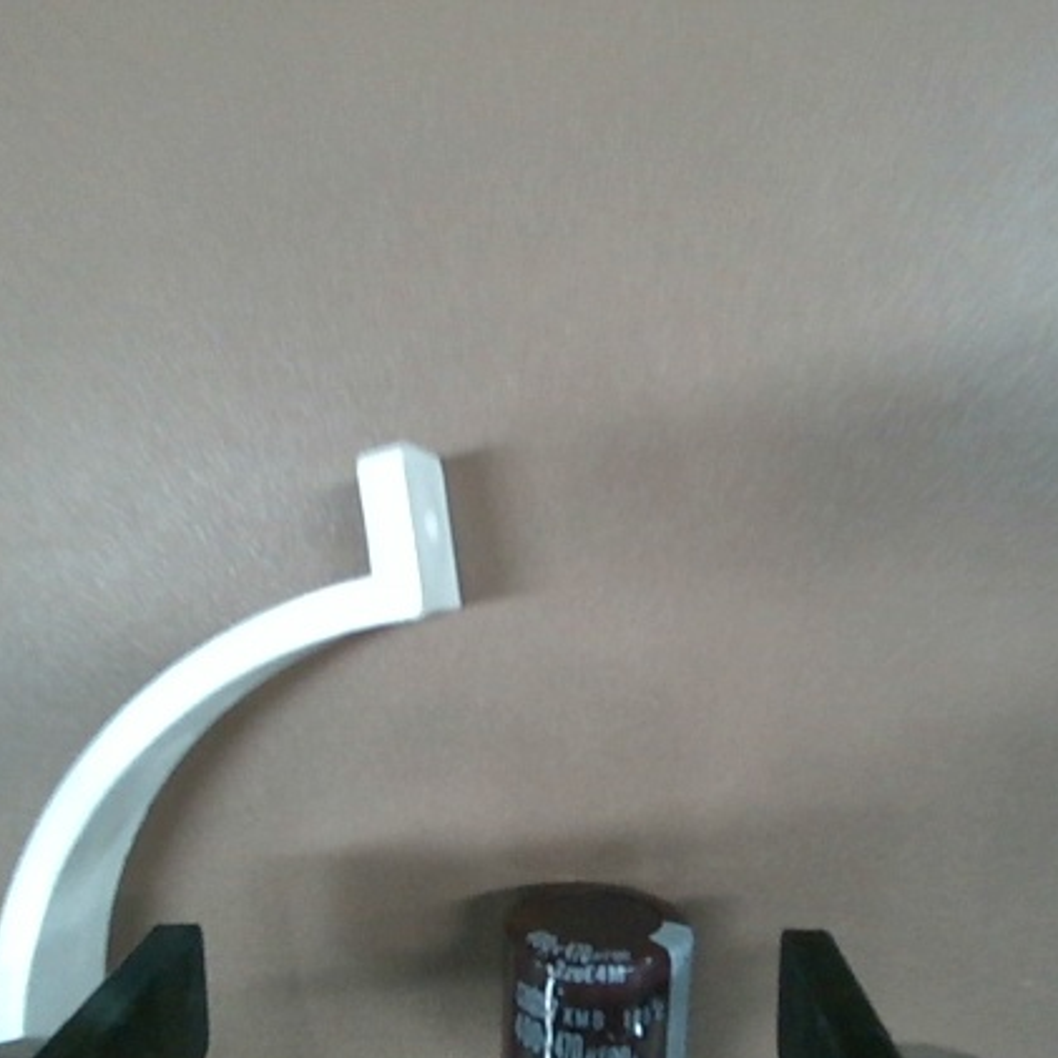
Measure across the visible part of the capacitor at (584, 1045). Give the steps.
Physical size ≈ 2.8 cm
Endpoints: (503, 1042), (684, 1049)
Apparent size = √((684 − 503)² + (1049 − 1042)²) = 181 px
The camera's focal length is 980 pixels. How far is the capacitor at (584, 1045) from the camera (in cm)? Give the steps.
Distance = focal length × physical size ÷ apparent size = 980 × 2.8 ÷ 181 = 15.2 cm
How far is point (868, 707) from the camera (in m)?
0.162
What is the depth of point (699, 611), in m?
0.162
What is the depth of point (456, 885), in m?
0.172
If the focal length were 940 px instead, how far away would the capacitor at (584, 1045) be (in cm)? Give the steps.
Distance = focal length × physical size ÷ apparent size = 940 × 2.8 ÷ 181 = 14.5 cm
